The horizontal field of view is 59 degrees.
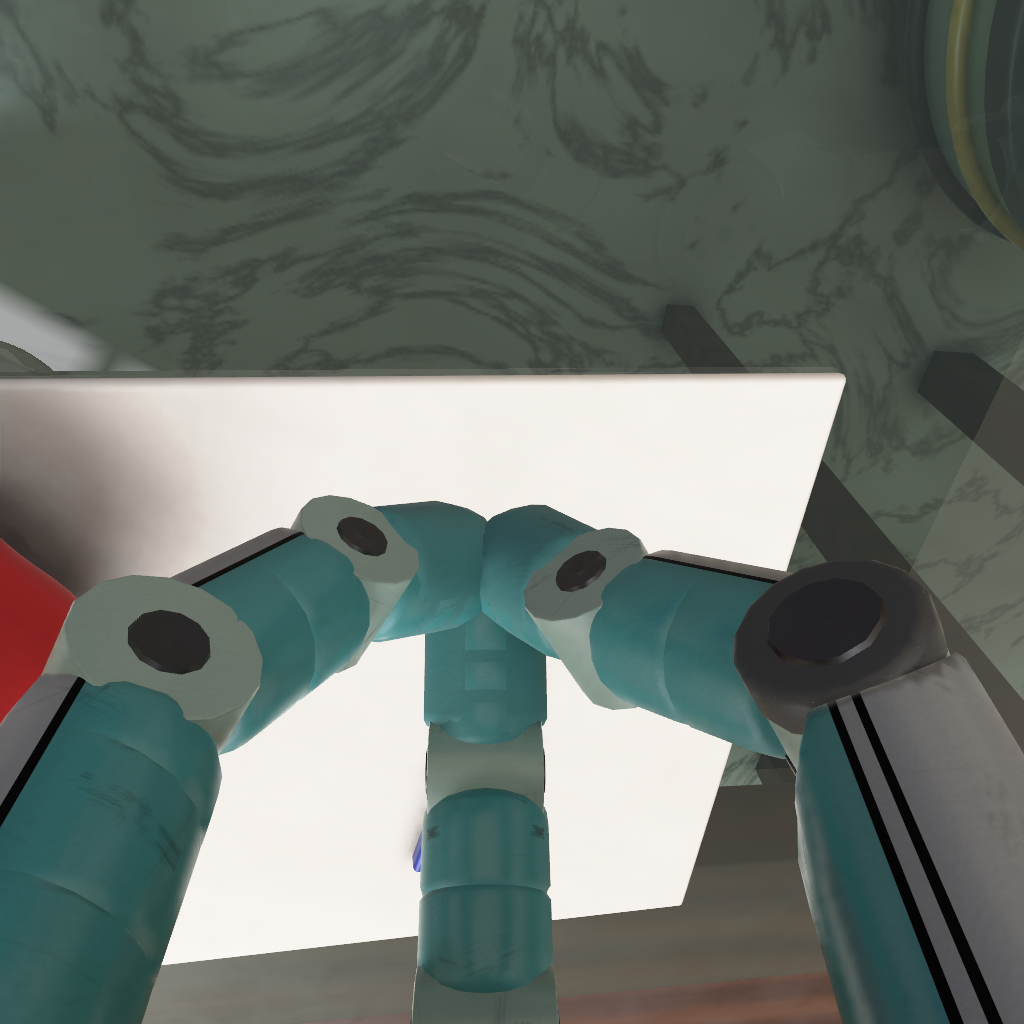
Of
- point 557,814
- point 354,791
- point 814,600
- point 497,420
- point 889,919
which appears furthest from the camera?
point 557,814

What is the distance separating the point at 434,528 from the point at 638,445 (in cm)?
14.4

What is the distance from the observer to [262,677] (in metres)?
0.09

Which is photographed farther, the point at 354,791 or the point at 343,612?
the point at 354,791

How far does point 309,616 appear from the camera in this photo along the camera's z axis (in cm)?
9.6

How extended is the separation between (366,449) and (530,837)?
0.461 feet

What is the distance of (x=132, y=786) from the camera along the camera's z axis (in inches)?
2.62

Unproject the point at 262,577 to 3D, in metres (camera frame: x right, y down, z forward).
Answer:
(-0.026, 0.007, 0.094)

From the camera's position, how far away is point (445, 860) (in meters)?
0.12

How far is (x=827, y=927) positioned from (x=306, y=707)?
0.25 m

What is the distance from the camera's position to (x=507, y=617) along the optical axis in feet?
0.39

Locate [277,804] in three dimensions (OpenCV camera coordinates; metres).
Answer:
(-0.082, 0.103, 0.317)

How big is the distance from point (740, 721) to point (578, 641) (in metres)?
0.02

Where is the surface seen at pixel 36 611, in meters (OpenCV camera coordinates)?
(-0.109, 0.023, 0.207)

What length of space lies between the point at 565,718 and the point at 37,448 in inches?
7.35

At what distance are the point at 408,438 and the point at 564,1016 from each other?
43.6 cm

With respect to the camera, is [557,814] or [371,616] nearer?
[371,616]

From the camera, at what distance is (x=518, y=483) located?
256 millimetres

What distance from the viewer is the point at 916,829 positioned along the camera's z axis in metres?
0.06

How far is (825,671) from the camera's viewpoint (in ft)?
0.25

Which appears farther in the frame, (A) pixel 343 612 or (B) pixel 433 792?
(B) pixel 433 792

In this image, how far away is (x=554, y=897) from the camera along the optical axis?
38.0cm

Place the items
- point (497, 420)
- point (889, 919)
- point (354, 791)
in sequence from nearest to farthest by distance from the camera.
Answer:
point (889, 919) < point (497, 420) < point (354, 791)
